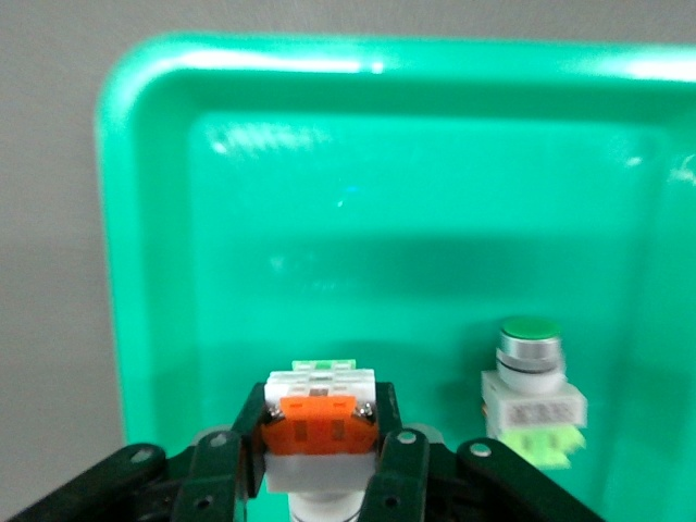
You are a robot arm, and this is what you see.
Which is at a greater distance from the camera, the white button @ (x=319, y=419) or the green-capped button @ (x=531, y=392)?
The green-capped button, I'd say.

Measured from the camera, is pixel (x=603, y=429) farther than pixel (x=178, y=149)? Yes or no?
yes

Checking: how far is pixel (x=153, y=271) from my camera right now?
Close to 179 mm.

